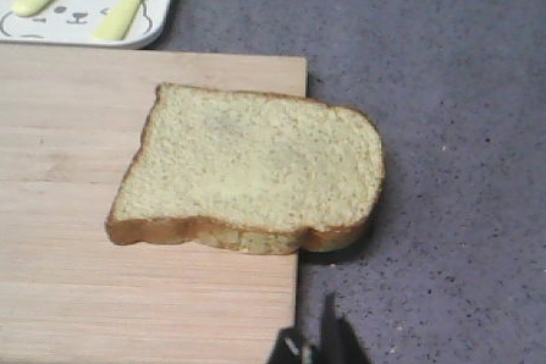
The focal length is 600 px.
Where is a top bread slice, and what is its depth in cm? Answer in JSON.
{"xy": [255, 172], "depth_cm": 33.6}
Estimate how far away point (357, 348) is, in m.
0.102
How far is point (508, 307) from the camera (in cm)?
32.1
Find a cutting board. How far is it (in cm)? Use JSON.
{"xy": [31, 128], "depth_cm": 37.5}
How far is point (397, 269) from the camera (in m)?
0.335
